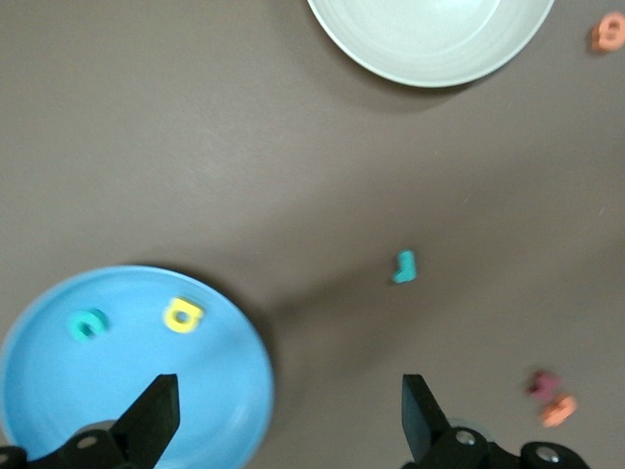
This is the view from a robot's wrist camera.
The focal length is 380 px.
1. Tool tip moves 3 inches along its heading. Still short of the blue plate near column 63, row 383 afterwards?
Yes.
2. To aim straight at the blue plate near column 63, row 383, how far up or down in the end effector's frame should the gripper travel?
Down: 2.4 inches.
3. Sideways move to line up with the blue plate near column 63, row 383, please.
Left: 7.4 inches.
